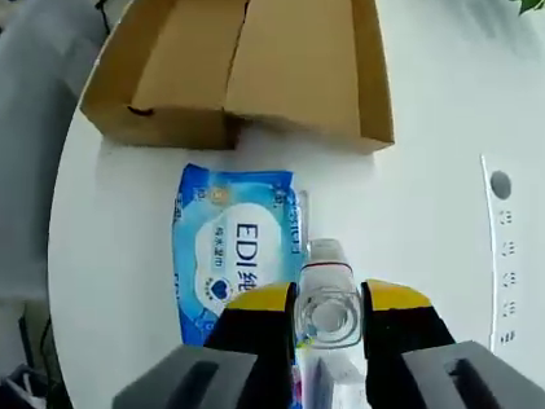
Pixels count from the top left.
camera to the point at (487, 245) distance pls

I'd estimate 251 mm.

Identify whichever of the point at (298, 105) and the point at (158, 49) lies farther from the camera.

The point at (158, 49), by depth.

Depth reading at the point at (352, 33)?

It's 297 mm away.

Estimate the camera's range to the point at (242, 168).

Maybe 281 mm.

